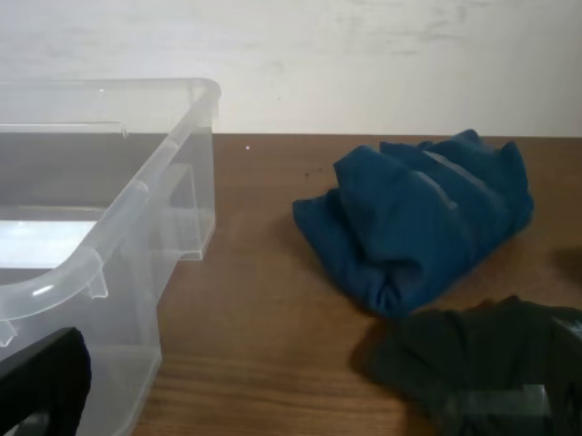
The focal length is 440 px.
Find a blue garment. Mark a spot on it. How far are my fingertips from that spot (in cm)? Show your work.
Where the fingertips would meet: pixel (294, 352), depth ≈ 9.5 cm
Blue garment: pixel (430, 200), depth ≈ 30.6 cm
Ahead = object depth - fingertip depth = 30.6 - 9.5 = 21.1 cm
Right of the fingertips ≈ 9.4 cm
Down from the fingertips ≈ -2.8 cm
Distance = √(ahead² + right² + down²) = √(21.1² + 9.4² + (-2.8)²) = 23.3 cm
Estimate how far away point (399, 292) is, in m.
0.295
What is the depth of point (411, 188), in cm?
30.3
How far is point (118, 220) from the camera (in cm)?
20.3
